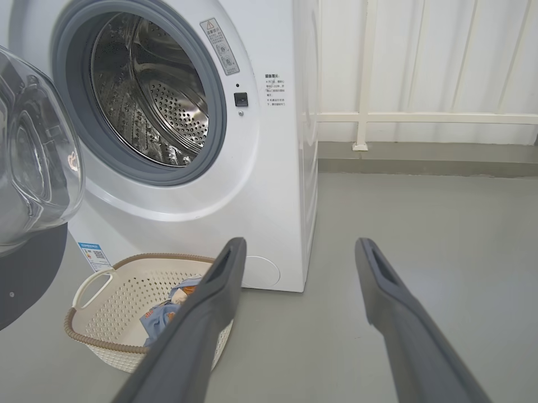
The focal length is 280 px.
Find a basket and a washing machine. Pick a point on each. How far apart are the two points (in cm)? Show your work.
Basket: at (103, 325), depth: about 54.5 cm
Washing machine: at (183, 74), depth: about 71.5 cm
Gap in the image plane: about 58.2 cm
Depth gap = 71.5 - 54.5 = 17.0 cm
Straight-line distance = sqrt(gap in the image plane^2 + depth gap^2) = sqrt(58.2^2 + 17.0^2) = 60.6 cm
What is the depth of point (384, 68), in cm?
116.5
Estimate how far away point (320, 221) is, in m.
0.925
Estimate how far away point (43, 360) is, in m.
0.541
